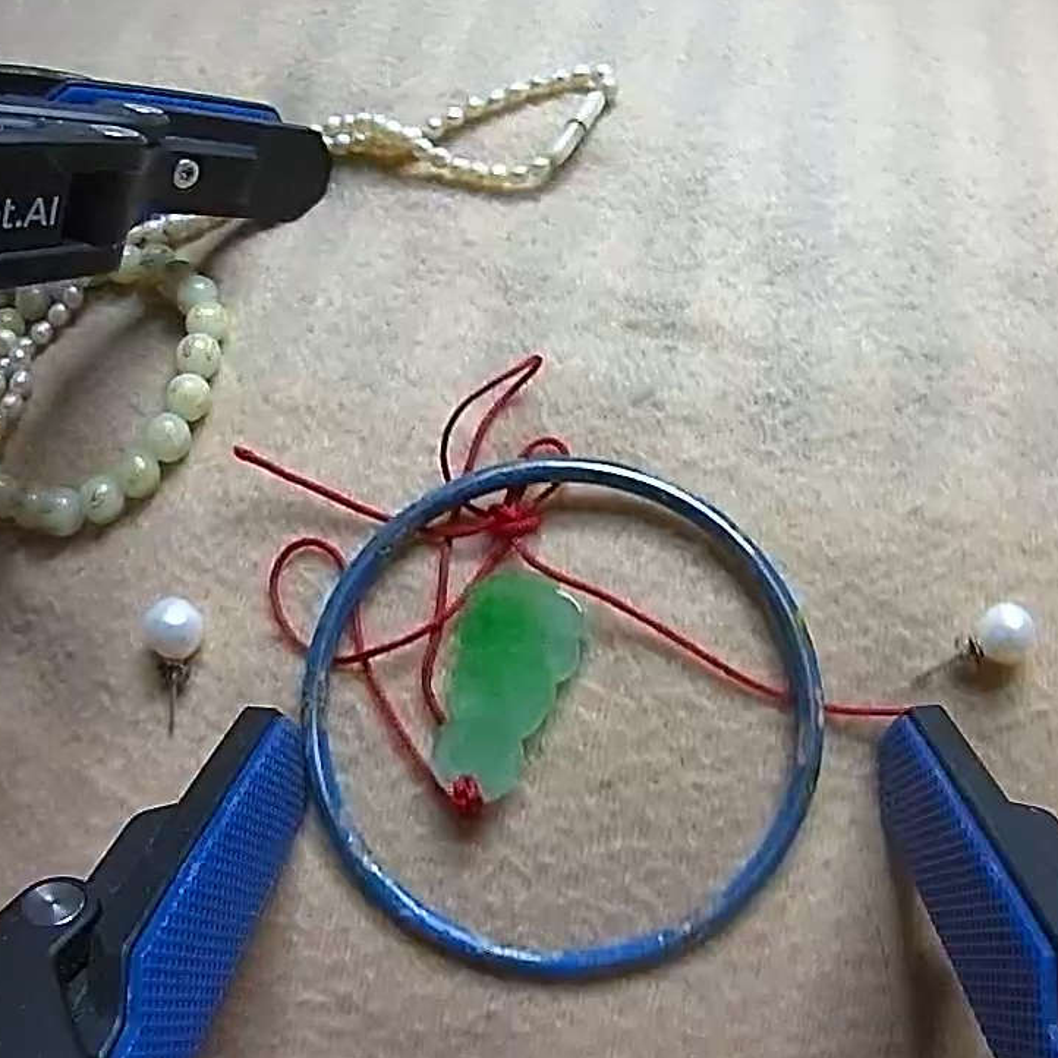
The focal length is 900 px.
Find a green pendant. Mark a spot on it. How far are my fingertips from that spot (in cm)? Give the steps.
Where the fingertips would meet: pixel (600, 724), depth ≈ 12.9 cm
Green pendant: pixel (518, 630), depth ≈ 11.9 cm
Ahead = object depth - fingertip depth = 11.9 - 12.9 = -1.0 cm
Right of the fingertips ≈ -1.1 cm
Down from the fingertips ≈ -1.6 cm
Straight-line distance = sqrt(ahead^2 + right^2 + down^2) = sqrt((-1.0)^2 + (-1.1)^2 + (-1.6)^2) = 2.2 cm
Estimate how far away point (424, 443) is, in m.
0.13
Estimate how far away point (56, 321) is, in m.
0.15
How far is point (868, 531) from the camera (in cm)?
12.5
